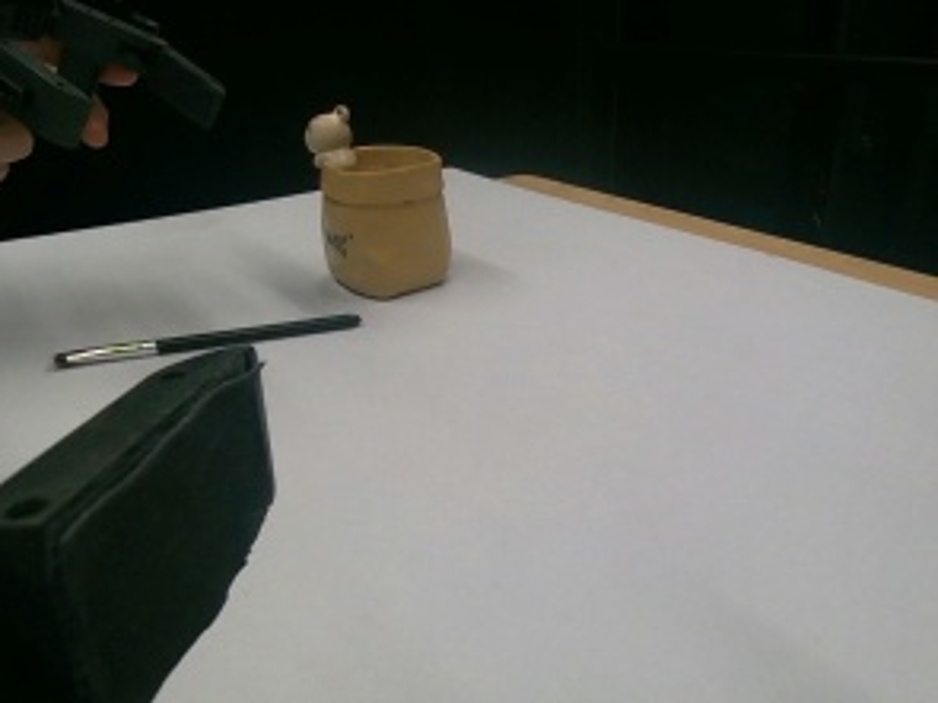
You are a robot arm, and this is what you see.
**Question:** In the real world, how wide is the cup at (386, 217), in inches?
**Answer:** ~2.9 in

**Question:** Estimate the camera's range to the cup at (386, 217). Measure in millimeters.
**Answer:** ~392 mm

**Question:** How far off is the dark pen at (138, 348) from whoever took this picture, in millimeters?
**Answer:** ~345 mm

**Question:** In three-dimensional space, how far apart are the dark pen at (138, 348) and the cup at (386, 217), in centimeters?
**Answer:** ~14.3 cm

